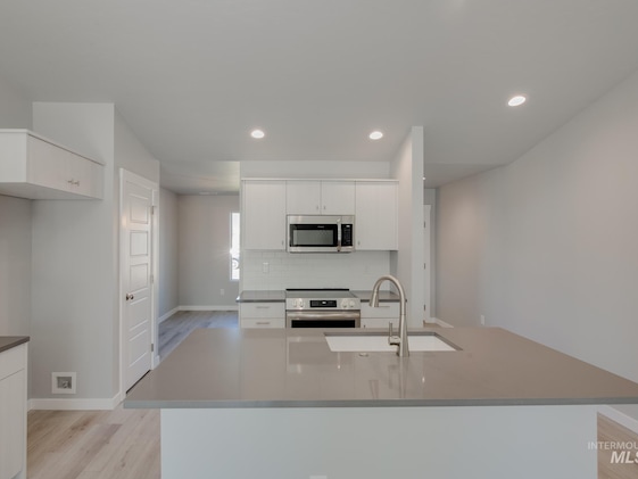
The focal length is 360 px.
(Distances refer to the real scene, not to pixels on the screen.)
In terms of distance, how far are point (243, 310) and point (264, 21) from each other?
2598 mm

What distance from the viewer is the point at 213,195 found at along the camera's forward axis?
7235mm

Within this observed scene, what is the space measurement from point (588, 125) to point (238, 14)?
10.2ft

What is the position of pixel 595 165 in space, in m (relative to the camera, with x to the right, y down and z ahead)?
(2.43, -0.65, 3.22)

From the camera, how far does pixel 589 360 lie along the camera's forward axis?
3.24 metres

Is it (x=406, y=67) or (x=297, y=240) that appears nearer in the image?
(x=406, y=67)

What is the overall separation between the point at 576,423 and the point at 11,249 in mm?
3762

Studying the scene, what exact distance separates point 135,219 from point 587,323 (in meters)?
4.37

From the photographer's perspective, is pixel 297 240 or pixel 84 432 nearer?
pixel 84 432

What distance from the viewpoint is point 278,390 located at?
130cm

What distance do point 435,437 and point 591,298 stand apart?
8.94ft

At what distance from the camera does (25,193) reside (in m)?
2.63

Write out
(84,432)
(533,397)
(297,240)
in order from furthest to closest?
(297,240) → (84,432) → (533,397)

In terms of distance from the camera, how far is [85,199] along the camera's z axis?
119 inches

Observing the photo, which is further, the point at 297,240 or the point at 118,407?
the point at 297,240

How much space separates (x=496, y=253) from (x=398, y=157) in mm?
1871

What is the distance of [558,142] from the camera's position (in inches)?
143

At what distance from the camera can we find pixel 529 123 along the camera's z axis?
11.6ft

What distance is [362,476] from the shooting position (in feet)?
4.51

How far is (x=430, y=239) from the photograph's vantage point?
20.4 feet

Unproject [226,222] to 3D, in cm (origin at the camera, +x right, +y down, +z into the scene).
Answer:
(-190, -35, 726)

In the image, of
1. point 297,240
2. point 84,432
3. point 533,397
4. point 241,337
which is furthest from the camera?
point 297,240

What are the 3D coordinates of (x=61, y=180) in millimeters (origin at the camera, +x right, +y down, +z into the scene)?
(-1850, -425, 2511)
